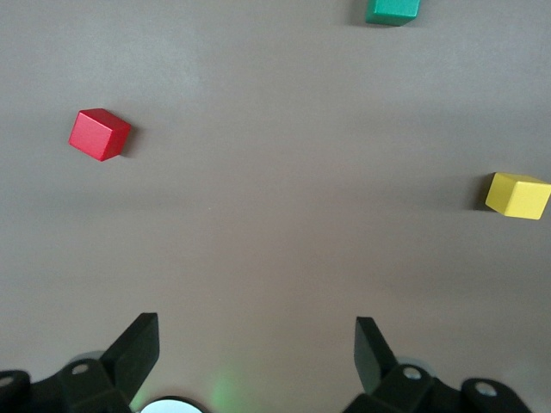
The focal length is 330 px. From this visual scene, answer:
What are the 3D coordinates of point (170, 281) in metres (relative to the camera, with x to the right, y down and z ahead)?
(-0.181, 0.120, 0.559)

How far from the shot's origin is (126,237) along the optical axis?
21.03 inches

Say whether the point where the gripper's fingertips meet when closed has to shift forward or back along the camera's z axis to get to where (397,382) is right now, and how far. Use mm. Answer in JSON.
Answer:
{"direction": "back", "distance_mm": 64}

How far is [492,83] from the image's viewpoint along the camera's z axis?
0.436m

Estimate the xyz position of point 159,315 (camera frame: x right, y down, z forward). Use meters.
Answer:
(-0.208, 0.185, 0.584)

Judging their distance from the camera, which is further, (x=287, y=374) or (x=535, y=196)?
(x=287, y=374)

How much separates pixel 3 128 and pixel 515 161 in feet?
2.420

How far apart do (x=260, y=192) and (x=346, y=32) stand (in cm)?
24.2

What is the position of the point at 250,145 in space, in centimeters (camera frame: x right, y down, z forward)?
(-3.9, -9.2, 47.6)

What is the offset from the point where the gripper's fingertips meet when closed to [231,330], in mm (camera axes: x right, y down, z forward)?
(-73, 152, 425)

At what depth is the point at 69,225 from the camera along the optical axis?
0.531 meters

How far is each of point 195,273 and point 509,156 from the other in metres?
0.504

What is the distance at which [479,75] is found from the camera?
0.433 meters

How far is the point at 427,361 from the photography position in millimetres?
596

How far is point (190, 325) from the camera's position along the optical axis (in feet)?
1.931

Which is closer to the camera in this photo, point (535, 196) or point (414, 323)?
point (535, 196)

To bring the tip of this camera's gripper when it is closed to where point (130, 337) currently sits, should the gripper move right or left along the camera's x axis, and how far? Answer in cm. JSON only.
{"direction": "left", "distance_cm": 4.6}

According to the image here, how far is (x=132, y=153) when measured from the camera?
19.18 inches

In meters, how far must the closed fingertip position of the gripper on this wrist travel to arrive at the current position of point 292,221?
0.353

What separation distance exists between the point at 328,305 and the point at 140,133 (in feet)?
1.310

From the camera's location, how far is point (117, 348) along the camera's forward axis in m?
0.120

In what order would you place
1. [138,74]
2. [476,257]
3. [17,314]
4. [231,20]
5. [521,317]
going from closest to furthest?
[231,20], [138,74], [476,257], [521,317], [17,314]

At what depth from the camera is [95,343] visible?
61.3cm

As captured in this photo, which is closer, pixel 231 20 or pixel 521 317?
pixel 231 20

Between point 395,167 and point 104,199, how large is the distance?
44.1 centimetres

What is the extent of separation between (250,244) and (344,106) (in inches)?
9.85

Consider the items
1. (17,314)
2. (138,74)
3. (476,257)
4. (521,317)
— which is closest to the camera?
(138,74)
